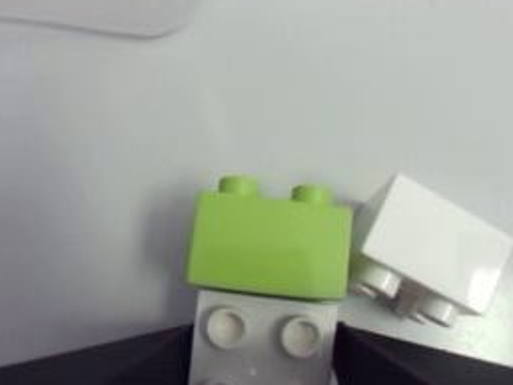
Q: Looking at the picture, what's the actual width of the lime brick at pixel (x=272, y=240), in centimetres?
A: 1.9 centimetres
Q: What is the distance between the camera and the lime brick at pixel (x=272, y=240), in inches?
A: 3.5 inches
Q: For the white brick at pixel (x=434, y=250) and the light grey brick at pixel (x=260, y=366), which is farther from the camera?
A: the light grey brick
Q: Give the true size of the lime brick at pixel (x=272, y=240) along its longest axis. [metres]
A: 0.031 metres
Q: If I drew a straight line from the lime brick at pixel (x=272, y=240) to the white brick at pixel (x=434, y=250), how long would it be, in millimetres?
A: 34 millimetres
